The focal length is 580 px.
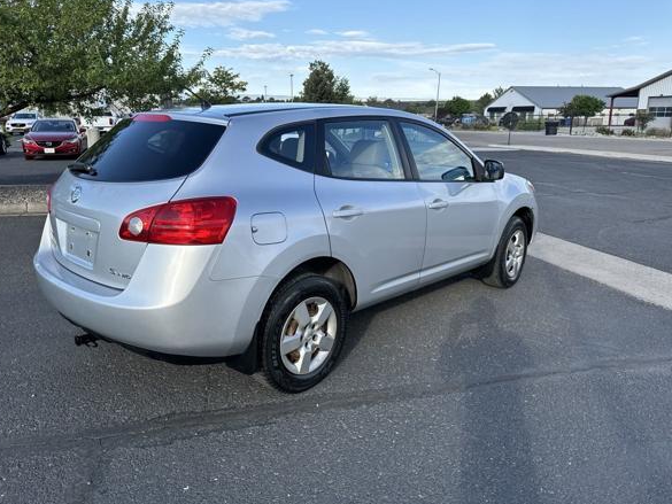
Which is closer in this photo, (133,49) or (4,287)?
(4,287)

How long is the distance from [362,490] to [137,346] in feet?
4.56

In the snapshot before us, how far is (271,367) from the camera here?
3.39 metres

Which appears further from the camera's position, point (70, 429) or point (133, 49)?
point (133, 49)

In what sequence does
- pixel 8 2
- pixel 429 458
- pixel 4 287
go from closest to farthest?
pixel 429 458 < pixel 4 287 < pixel 8 2

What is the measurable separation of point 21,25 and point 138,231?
7.64m

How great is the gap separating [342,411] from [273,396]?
1.51 ft

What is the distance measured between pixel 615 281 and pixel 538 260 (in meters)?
1.06

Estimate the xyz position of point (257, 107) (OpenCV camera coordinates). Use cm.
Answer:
(-51, -95, 379)

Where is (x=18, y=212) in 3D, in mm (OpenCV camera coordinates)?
(-5087, -628, 9303)

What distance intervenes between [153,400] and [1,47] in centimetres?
775

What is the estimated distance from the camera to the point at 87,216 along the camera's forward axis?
3.28 metres

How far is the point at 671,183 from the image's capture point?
1514 cm

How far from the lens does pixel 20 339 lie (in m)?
4.32

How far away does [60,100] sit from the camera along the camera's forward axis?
32.9 feet

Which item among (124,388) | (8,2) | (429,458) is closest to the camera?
(429,458)

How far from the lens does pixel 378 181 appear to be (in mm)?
3976

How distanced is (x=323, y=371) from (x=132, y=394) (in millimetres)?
1181

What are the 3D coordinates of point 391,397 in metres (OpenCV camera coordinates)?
(0.34, 0.90, 3.60)

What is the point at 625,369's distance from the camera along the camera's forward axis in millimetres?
4046

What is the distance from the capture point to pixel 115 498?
104 inches

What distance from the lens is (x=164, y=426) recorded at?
3.24 m
